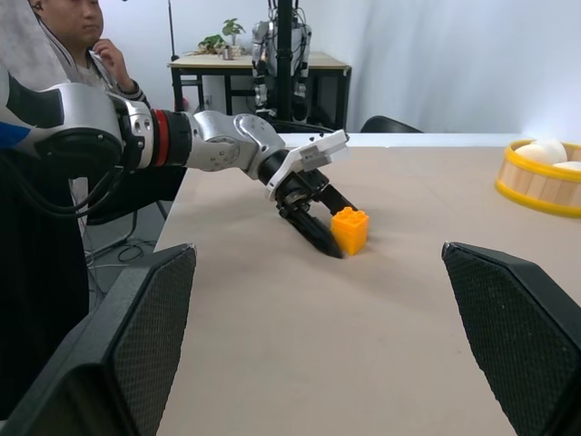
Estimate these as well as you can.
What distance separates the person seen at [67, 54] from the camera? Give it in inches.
39.3 in
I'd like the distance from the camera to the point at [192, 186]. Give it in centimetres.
52.6 cm
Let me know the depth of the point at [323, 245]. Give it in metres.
0.380 m
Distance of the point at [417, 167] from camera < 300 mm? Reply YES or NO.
NO
